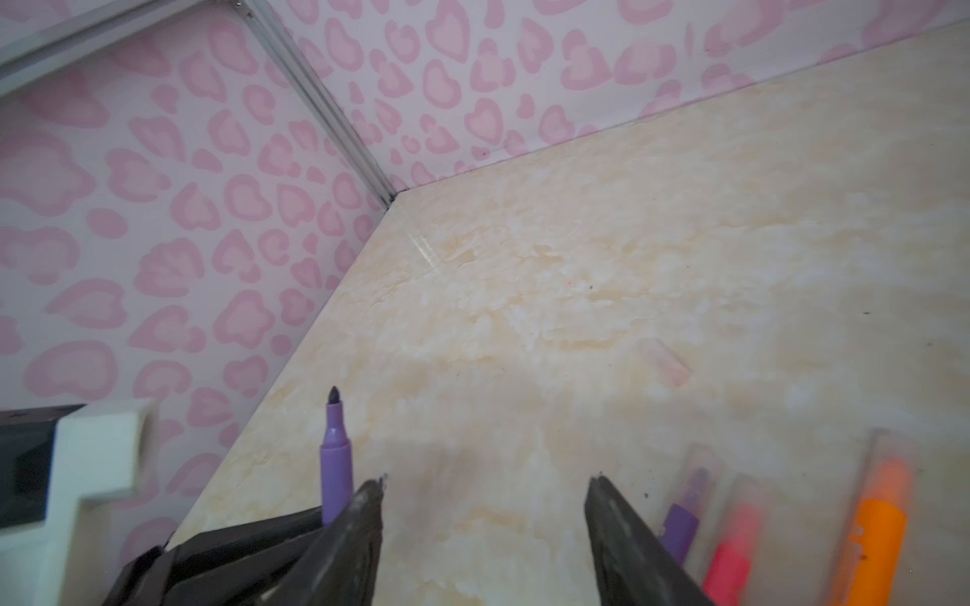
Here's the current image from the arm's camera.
**Question:** Given that the orange pen at (874, 541) won't move, must the purple pen at (335, 449) go left or right to reach it?
**Answer:** right

**Question:** If someone slid the orange pen at (874, 541) over to the purple pen at (335, 449), would it travel up or down in the frame?
**Answer:** up

